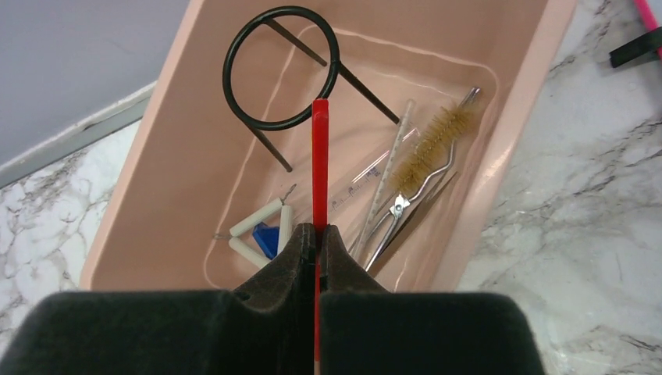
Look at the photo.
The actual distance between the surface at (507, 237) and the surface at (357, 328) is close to 0.282 metres.
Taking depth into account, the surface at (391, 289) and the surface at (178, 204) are 0.189 metres apart.
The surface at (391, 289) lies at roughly 0.294 metres from the camera.
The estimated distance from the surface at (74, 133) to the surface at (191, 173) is 0.322 metres.
